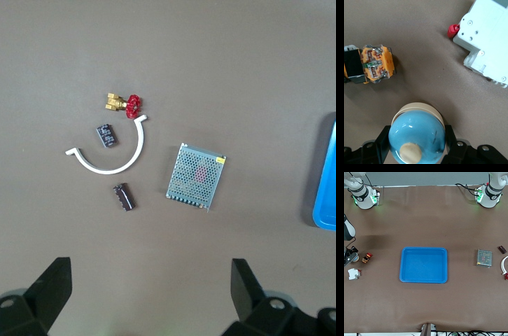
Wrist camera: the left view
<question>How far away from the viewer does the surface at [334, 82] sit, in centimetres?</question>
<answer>58.9</answer>
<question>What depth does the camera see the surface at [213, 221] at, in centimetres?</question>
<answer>64.0</answer>
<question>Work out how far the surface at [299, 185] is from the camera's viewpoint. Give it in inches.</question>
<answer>24.4</answer>
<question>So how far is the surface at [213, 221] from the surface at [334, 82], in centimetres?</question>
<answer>41.0</answer>
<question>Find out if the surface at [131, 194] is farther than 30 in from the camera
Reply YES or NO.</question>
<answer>NO</answer>
